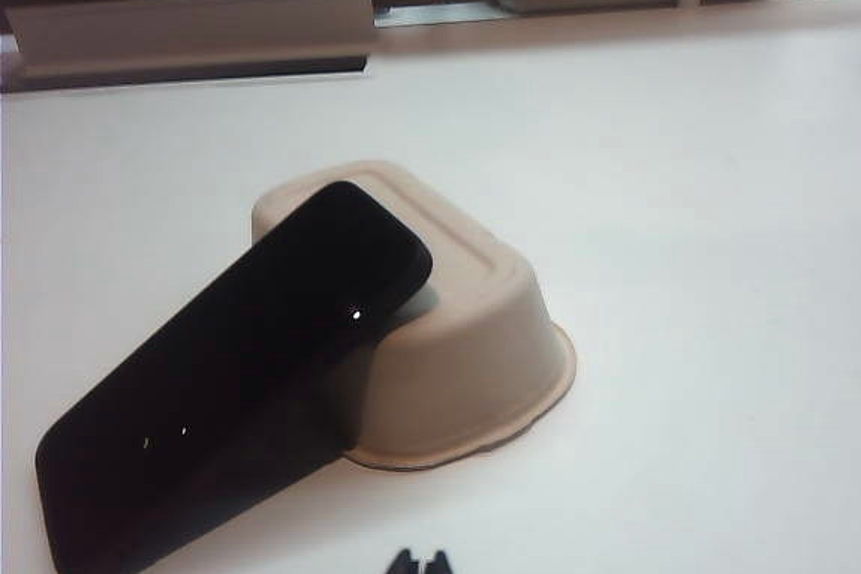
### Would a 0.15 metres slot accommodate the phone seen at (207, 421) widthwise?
Yes.

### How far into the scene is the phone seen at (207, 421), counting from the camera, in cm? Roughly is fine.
23 centimetres.

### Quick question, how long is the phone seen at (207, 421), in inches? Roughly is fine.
6 inches.

